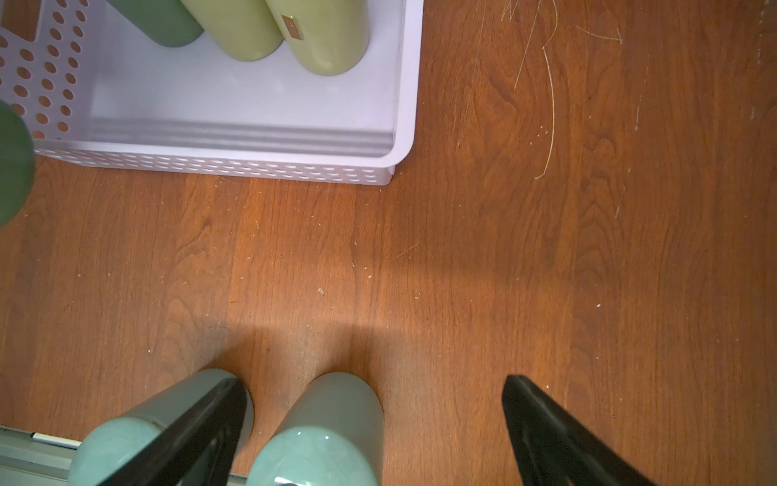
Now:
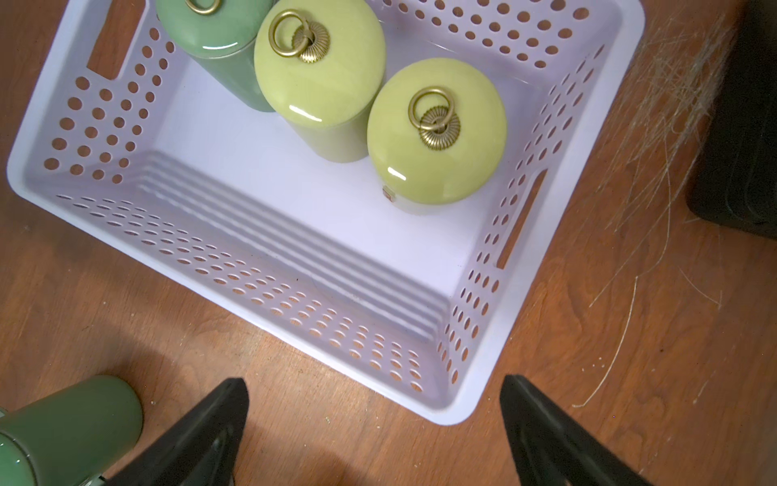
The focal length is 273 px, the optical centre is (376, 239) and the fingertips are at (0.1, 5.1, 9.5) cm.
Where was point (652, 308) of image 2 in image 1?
[567, 67]
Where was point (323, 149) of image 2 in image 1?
[237, 48]
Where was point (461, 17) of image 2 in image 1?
out of view
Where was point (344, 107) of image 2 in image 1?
out of view
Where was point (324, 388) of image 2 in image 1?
[307, 261]
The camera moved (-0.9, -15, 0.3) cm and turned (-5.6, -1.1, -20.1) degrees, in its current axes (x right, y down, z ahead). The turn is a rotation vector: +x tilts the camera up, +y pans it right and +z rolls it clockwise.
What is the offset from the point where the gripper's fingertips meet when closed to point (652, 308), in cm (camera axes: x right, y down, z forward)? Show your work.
Match in image 1: (567, 67)
Lens distortion: small, but non-square pixels can throw off triangulation
Depth ≈ 22.2 cm
Right of the camera ≈ 22.6 cm
Down from the camera ≈ 5.3 cm
Offset = (right, down, depth) − fingertips = (22.6, 5.3, 22.2) − (0.1, 5.1, 9.5) = (22.5, 0.2, 12.7) cm
Would the fingertips close on that exact spot? no
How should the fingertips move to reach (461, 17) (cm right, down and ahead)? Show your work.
Match in image 1: out of view, so can't triangulate
Depth ≈ 20.5 cm
Right of the camera ≈ 6.5 cm
Down from the camera ≈ -15.6 cm
Offset = (right, down, depth) − fingertips = (6.5, -15.6, 20.5) − (0.1, 5.1, 9.5) = (6.4, -20.7, 11.0) cm
Would the fingertips close on that exact spot? no
